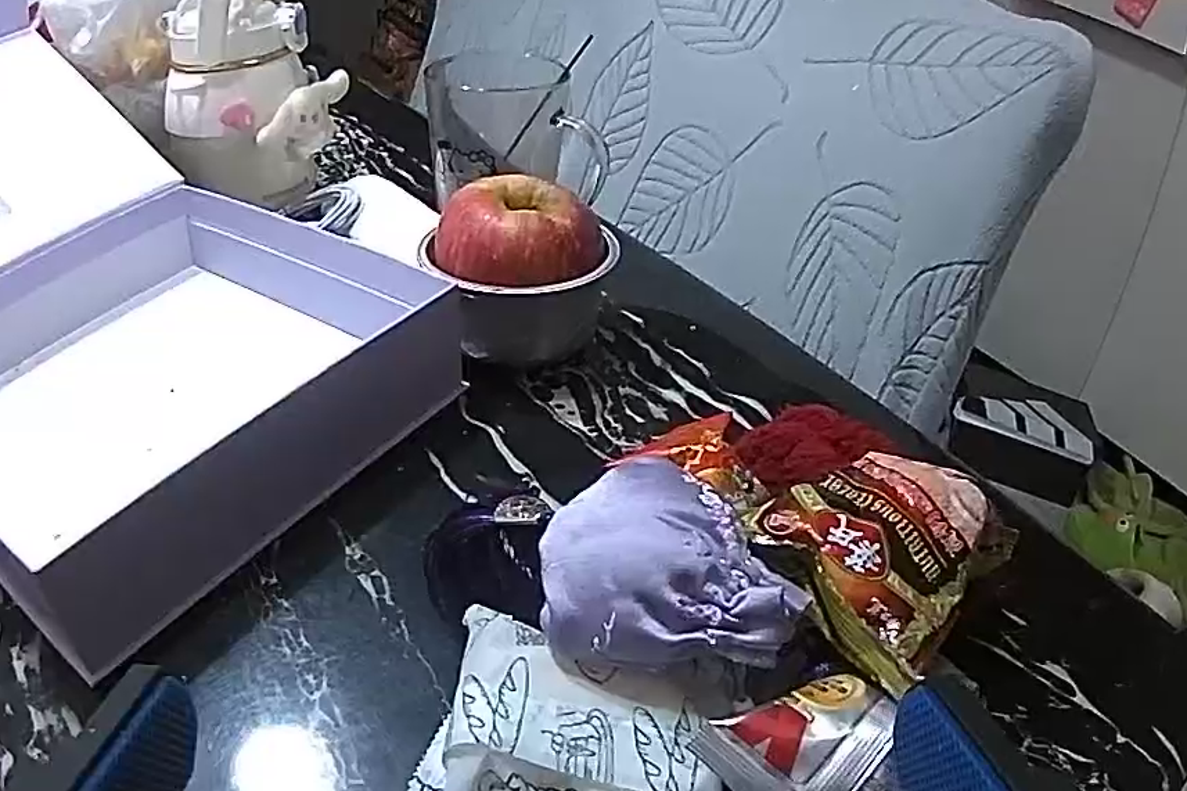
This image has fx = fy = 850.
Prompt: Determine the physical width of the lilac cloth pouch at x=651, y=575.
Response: 5.9cm.

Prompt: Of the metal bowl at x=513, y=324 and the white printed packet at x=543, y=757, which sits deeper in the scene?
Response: The metal bowl.

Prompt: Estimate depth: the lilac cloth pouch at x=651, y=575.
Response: 21.6cm.

